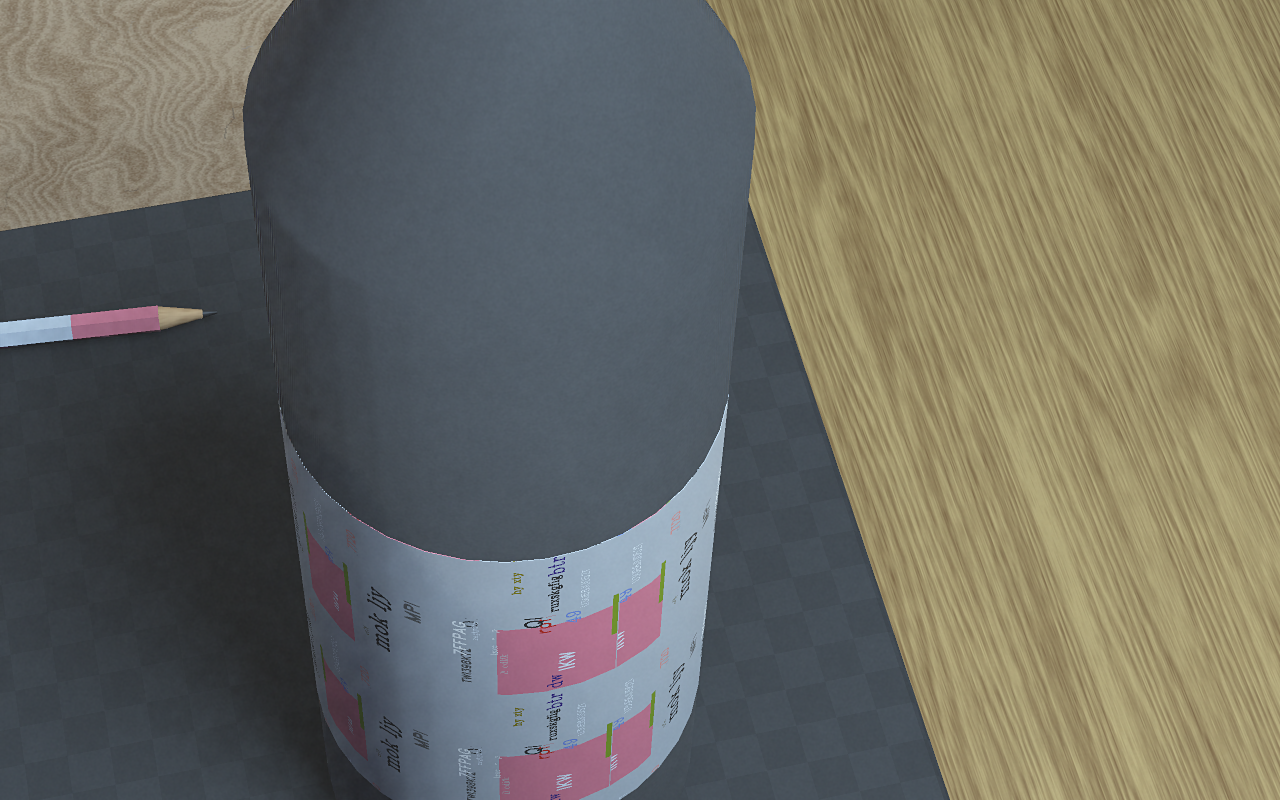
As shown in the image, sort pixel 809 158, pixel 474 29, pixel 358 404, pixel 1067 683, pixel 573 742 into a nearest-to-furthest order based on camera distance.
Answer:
pixel 474 29 < pixel 358 404 < pixel 573 742 < pixel 1067 683 < pixel 809 158

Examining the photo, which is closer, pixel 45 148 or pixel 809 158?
pixel 45 148

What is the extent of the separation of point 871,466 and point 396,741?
3.219ft

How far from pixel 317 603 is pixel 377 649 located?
0.021m

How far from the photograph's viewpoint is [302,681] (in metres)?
0.668

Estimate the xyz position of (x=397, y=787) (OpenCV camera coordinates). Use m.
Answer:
(-0.053, 0.085, 0.599)

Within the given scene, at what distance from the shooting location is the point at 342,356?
18.47 inches

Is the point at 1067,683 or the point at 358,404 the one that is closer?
the point at 358,404

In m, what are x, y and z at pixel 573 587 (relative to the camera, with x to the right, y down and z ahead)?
(-0.013, 0.036, 0.521)

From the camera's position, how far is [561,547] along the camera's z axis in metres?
0.507

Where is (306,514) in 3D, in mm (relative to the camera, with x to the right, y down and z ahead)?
(-65, 22, 536)

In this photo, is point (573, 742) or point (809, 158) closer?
point (573, 742)

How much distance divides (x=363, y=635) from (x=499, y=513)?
69 millimetres

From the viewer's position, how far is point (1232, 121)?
1698mm

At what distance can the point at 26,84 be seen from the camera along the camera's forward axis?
1151 millimetres

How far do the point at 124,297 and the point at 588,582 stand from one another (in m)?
0.255

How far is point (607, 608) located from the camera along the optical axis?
0.533m

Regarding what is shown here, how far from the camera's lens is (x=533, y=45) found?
1.391ft

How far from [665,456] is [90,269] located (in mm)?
284

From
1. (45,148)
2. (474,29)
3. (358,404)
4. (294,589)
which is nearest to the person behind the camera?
(474,29)

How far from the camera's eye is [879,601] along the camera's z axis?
2.253ft

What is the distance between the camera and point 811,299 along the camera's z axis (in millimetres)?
1609

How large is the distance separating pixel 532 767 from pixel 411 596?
0.228 ft
